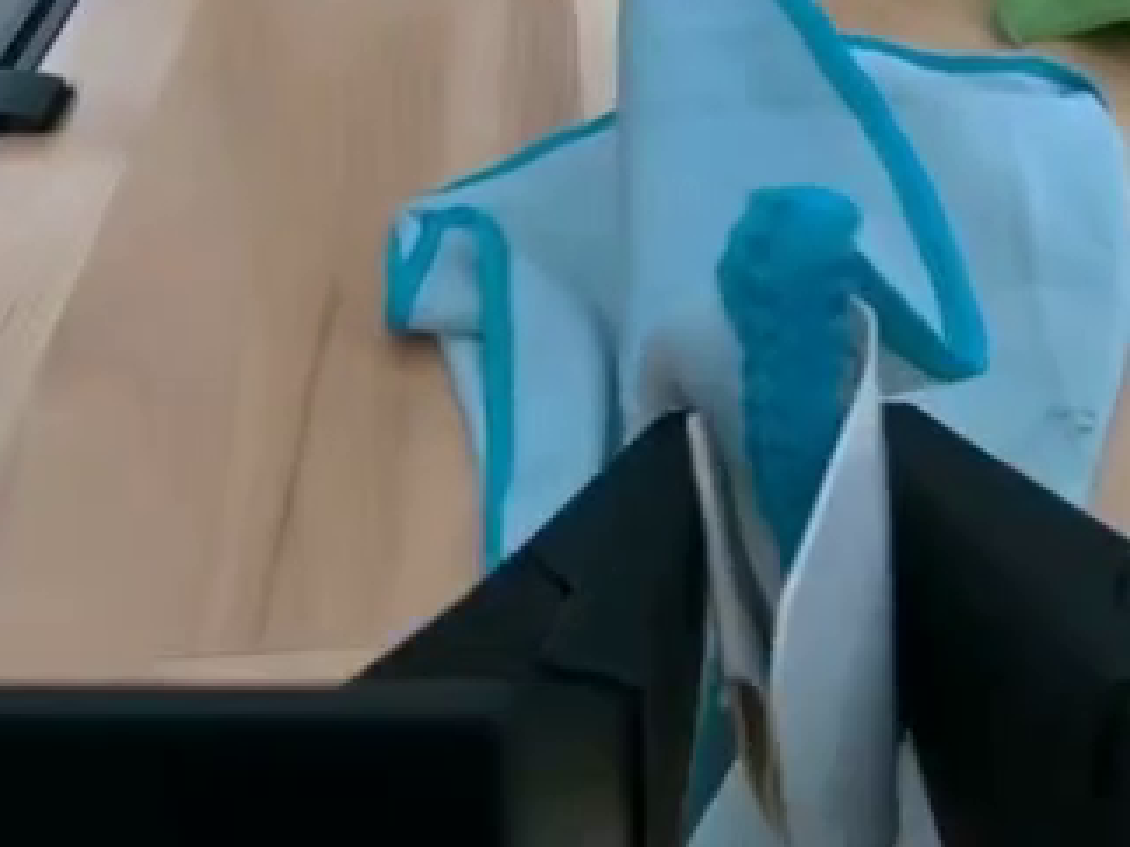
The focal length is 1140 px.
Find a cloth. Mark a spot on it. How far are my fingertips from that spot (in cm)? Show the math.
Where the fingertips would meet: pixel (783, 450), depth ≈ 10.9 cm
Cloth: pixel (585, 281), depth ≈ 31.1 cm
Forward = object depth - fingertip depth = 31.1 - 10.9 = 20.2 cm
Right of the fingertips ≈ -3.5 cm
Down from the fingertips ≈ -1.2 cm
Total distance = sqrt(forward^2 + right^2 + down^2) = sqrt(20.2^2 + (-3.5)^2 + (-1.2)^2) = 20.5 cm
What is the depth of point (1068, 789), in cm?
6.4
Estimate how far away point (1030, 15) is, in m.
0.428
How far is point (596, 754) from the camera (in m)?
0.048
